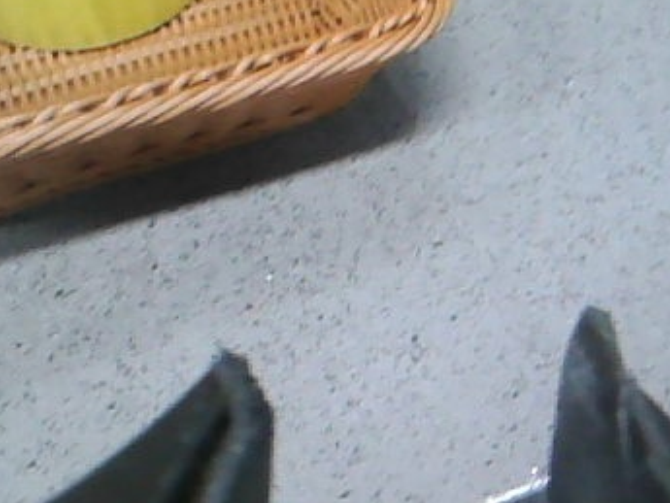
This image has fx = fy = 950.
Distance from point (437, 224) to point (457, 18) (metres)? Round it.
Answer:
Approx. 0.12 metres
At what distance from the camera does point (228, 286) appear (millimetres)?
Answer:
Approx. 350 millimetres
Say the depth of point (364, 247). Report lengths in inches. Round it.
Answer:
Approx. 14 inches
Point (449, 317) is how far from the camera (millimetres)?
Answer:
Approx. 335 millimetres
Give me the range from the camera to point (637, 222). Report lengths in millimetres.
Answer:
Approx. 352 millimetres
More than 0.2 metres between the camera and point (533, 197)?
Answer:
Yes
